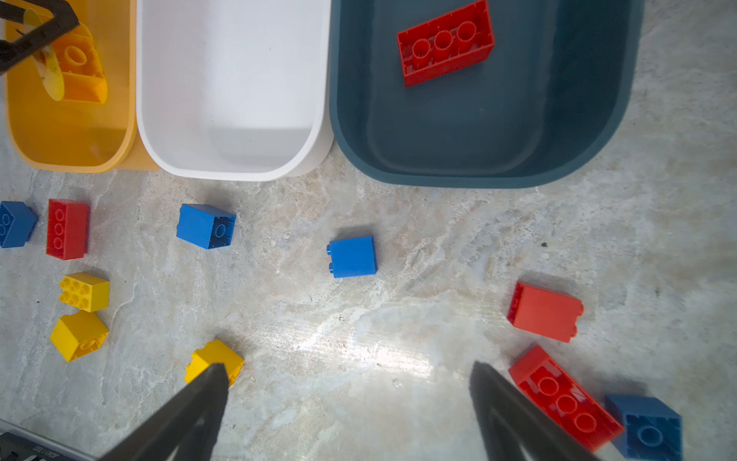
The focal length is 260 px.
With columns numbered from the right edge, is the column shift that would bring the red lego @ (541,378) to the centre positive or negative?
positive
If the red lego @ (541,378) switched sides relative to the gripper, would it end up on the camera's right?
no
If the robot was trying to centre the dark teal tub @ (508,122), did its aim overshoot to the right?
no
